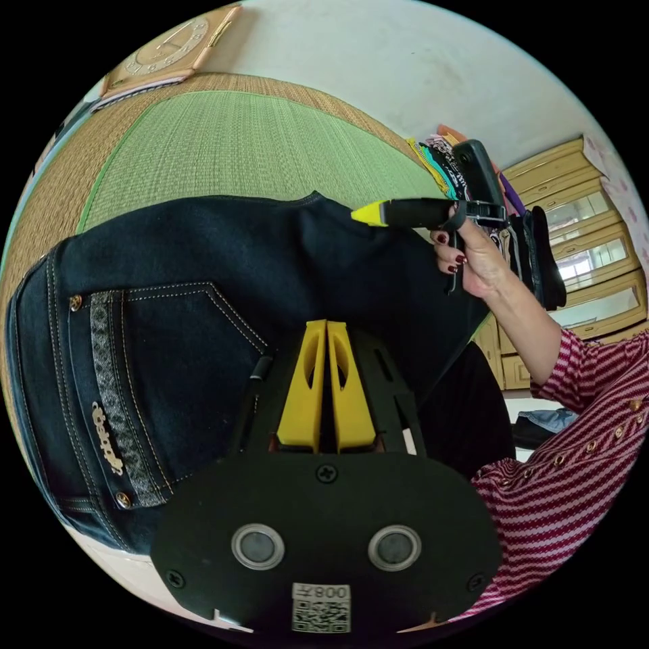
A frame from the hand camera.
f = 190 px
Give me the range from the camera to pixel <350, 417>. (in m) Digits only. 0.070
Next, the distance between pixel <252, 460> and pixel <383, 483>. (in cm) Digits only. 4.0
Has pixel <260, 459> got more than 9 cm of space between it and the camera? no
